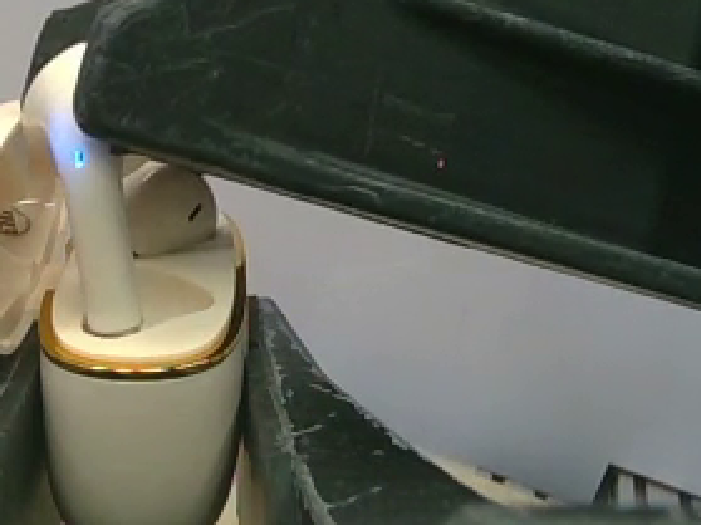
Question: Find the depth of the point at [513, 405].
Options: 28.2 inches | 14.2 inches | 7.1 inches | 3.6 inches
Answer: 28.2 inches

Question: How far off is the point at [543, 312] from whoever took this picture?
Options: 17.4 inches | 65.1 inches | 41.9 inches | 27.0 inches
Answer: 27.0 inches

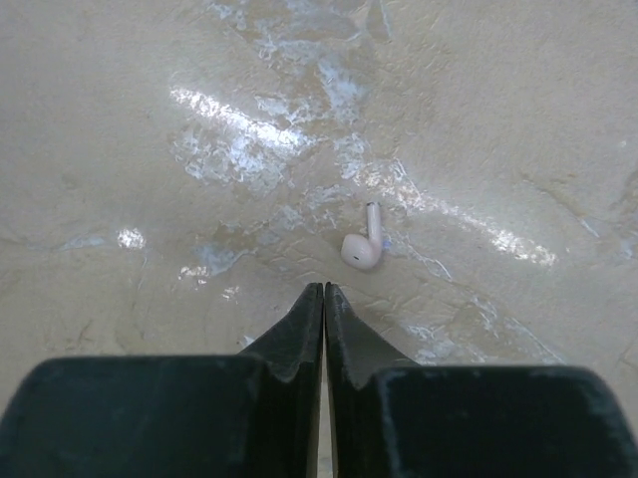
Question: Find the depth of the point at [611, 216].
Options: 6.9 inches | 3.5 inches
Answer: 6.9 inches

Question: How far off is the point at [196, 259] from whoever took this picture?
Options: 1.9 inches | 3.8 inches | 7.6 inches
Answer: 7.6 inches

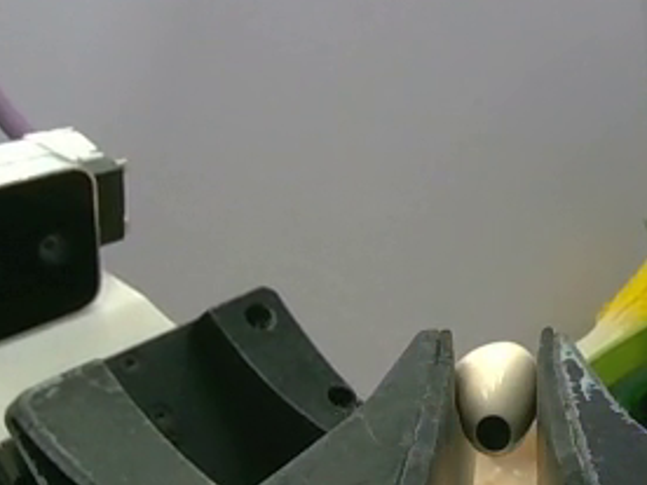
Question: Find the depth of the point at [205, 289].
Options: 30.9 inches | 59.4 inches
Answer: 30.9 inches

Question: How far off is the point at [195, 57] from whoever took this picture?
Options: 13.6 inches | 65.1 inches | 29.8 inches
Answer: 29.8 inches

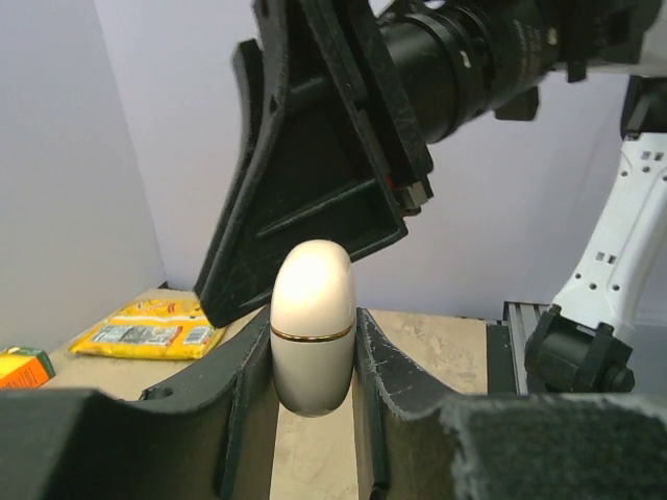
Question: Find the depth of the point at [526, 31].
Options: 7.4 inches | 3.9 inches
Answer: 7.4 inches

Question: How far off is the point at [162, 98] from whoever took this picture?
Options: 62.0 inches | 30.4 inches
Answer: 30.4 inches

